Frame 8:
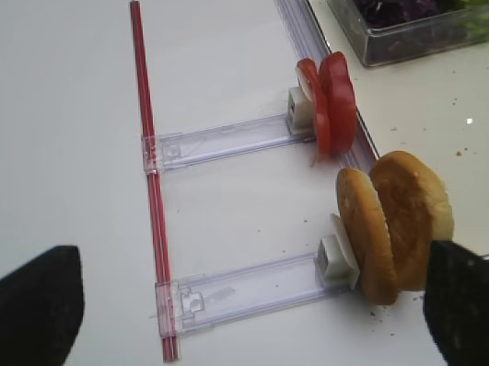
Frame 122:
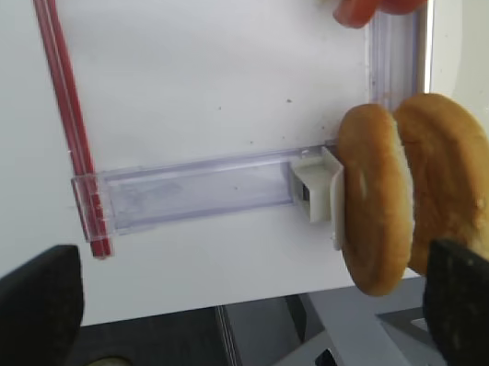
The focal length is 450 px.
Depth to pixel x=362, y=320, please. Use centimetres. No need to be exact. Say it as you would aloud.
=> Fifty-five centimetres.
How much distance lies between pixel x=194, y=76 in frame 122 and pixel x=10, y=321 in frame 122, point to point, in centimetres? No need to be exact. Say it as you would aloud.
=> Seventeen centimetres.
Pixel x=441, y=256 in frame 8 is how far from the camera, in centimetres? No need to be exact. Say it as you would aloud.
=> Ten centimetres.
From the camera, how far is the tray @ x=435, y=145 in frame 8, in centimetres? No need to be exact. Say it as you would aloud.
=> Thirty-eight centimetres.
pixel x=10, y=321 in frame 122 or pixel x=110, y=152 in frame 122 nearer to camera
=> Pixel x=10, y=321 in frame 122.
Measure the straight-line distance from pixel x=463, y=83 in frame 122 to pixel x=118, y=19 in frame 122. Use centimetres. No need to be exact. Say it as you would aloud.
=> Nineteen centimetres.
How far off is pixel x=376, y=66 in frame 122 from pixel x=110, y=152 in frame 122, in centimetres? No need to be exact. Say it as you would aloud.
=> Fifteen centimetres.
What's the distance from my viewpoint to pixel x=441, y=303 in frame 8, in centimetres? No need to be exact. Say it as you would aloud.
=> Ten centimetres.
